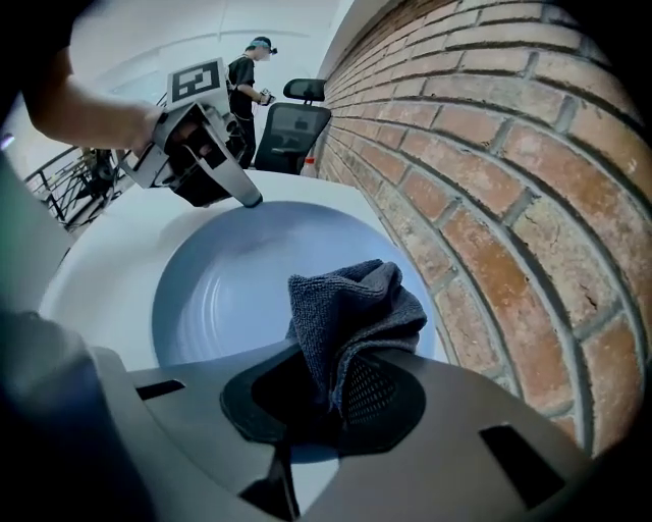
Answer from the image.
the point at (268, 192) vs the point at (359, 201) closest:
point at (268, 192)
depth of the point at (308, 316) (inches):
3.2
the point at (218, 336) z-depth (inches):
4.4
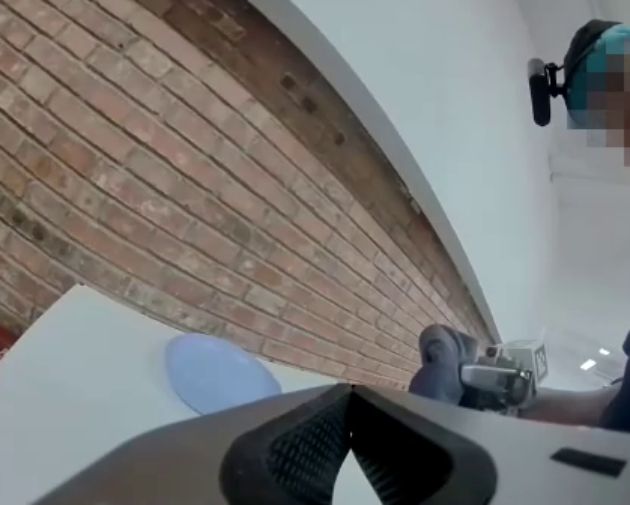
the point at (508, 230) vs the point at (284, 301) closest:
point at (284, 301)
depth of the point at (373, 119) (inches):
20.8
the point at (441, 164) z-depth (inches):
23.9
